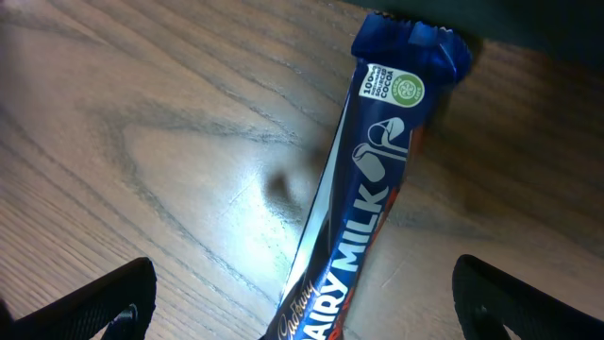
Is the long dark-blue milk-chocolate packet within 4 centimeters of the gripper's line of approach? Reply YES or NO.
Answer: NO
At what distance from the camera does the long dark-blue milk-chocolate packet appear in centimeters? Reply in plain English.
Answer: The range from the camera to the long dark-blue milk-chocolate packet is 9.3 centimeters.
